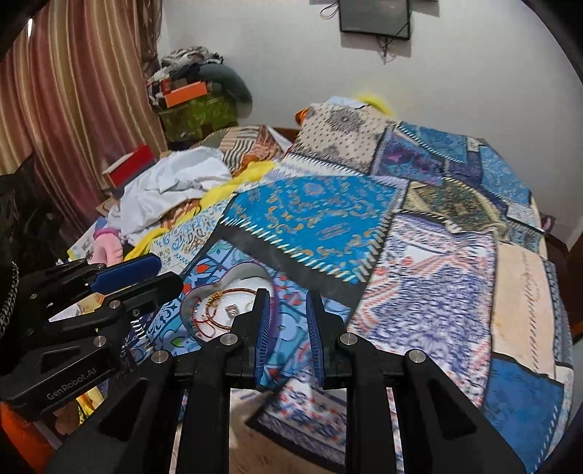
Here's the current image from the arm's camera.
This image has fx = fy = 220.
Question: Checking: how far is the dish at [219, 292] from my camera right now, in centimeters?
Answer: The dish at [219, 292] lies at roughly 22.1 centimeters from the camera.

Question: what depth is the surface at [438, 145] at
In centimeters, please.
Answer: The estimated depth of the surface at [438, 145] from the camera is 53.0 centimeters.

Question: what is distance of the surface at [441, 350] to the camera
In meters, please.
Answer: In camera coordinates, the surface at [441, 350] has a depth of 0.135 meters.

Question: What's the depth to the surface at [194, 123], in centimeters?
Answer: The camera sees the surface at [194, 123] at a depth of 125.5 centimeters.

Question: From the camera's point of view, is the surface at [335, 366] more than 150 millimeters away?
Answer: no

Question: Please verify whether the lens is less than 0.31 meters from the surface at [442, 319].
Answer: yes

